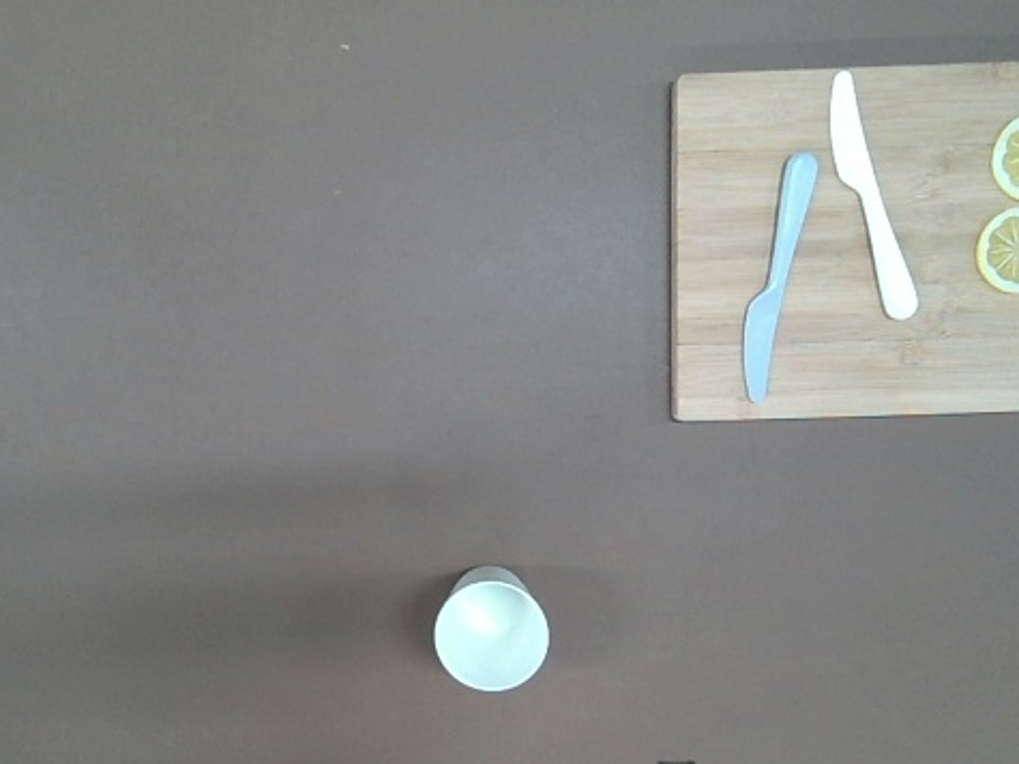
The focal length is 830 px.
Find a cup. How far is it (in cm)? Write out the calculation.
Location: (492, 623)
Opposite edges: (450, 592), (532, 674)
Size in pixels = √((532 - 450)² + (674 - 592)²) = 116 px
Physical size ≈ 7.8 cm
Distance from the camera = focal length × physical size / size in pixels = 830 × 7.8 / 116 = 55.8 cm
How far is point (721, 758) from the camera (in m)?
0.653
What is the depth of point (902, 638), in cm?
63.5
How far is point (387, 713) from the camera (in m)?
0.651
